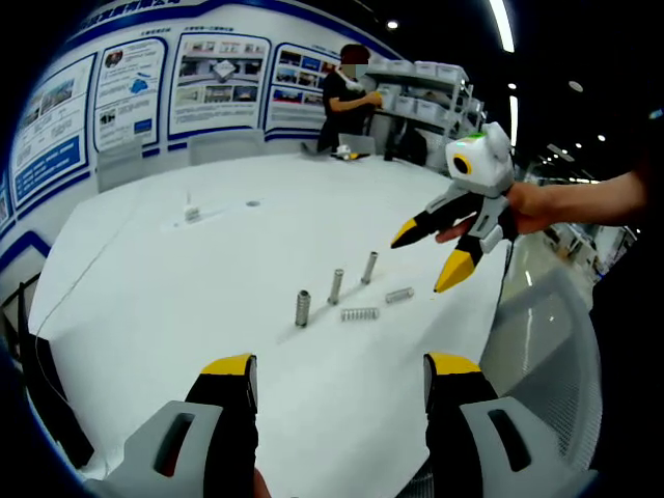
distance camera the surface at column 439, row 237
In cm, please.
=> I'd say 28.7 cm.
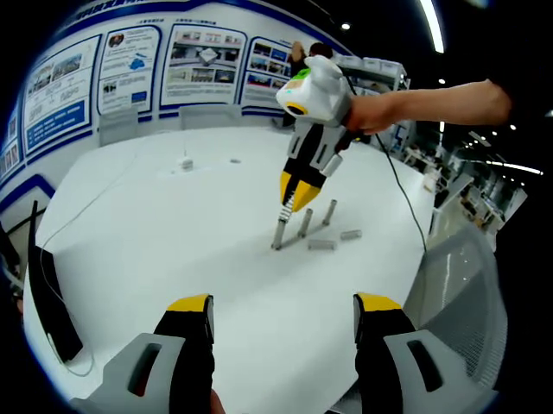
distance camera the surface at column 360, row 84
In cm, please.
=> I'd say 281.8 cm.
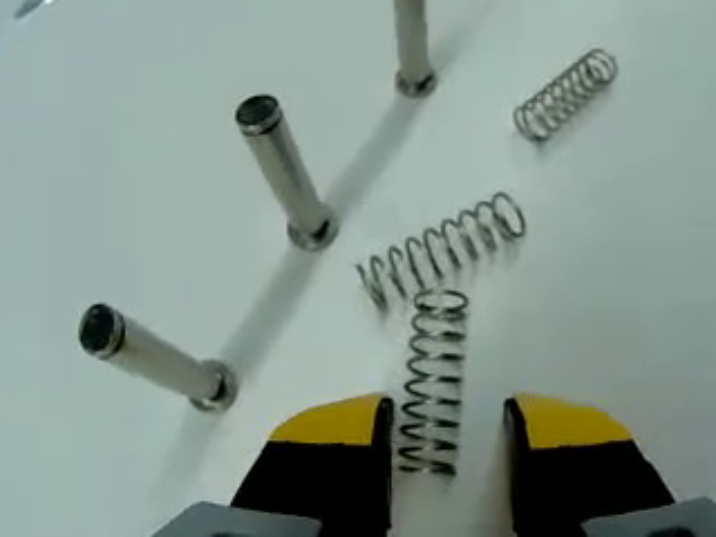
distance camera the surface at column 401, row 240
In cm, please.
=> I'd say 15.1 cm.
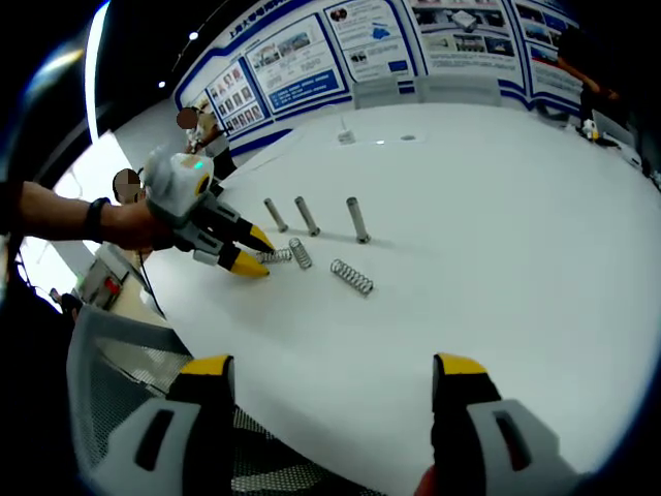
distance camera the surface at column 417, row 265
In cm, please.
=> I'd say 20.9 cm.
